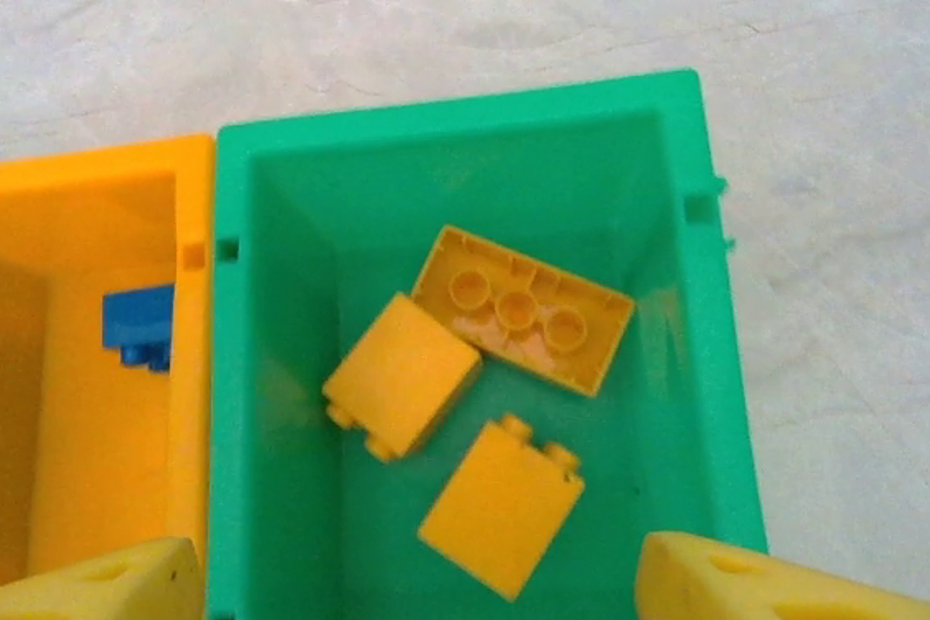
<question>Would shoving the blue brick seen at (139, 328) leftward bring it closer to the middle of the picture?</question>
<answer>no</answer>
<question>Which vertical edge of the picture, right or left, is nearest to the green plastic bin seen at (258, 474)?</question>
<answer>left</answer>
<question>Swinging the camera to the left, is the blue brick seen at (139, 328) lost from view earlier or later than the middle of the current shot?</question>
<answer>later</answer>
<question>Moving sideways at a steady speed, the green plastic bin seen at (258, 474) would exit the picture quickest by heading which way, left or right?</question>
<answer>left</answer>
